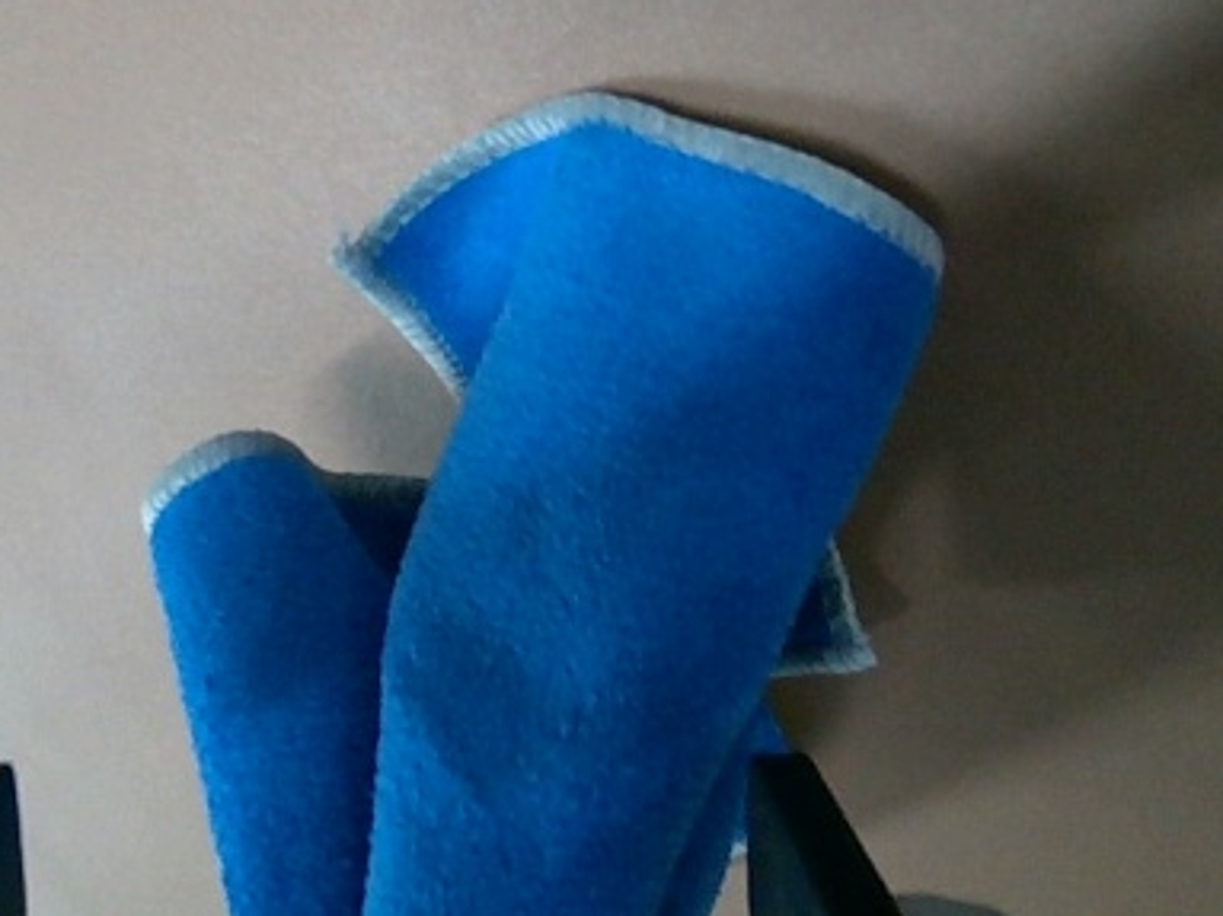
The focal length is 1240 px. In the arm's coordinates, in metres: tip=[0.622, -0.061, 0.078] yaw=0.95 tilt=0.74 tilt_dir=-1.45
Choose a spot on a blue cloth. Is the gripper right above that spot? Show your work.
Blue cloth: pixel (474, 684)
Spot straight below the gripper: (389, 773)
Gap right in the picture ~ 0.008 m
Gap up in the picture ~ 0.014 m
Picture right, in the arm's axes = (cos(yaw), sin(yaw)) = (cos(0.95), sin(0.95)) = (0.582, 0.813)
Picture up, in the arm's axes = (-sin(yaw), cos(yaw)) = (-0.813, 0.582)
Move = gap right * picture right + gap up * picture up = 0.008 * (0.582, 0.813) + 0.014 * (-0.813, 0.582) = (-0.007, 0.015) m
Goal = tip + move = (0.622, -0.061) + (-0.007, 0.015) = (0.615, -0.046) m
Distance to move = sqrt((-0.007)**2 + 0.015**2) = 0.017 m
Lined up (within 0.02 m)? 0.017 < 0.02, so yes
